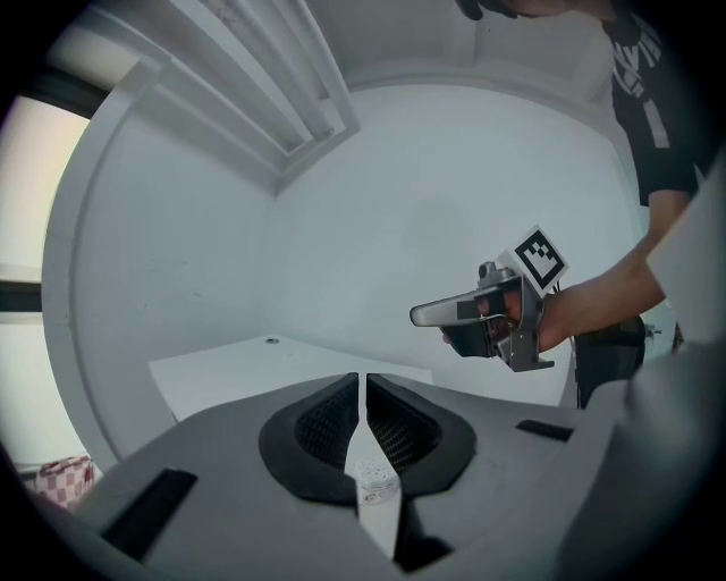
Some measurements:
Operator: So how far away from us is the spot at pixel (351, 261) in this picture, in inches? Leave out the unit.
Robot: 31.2
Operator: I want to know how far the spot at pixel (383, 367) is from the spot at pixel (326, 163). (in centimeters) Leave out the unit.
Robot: 111.9
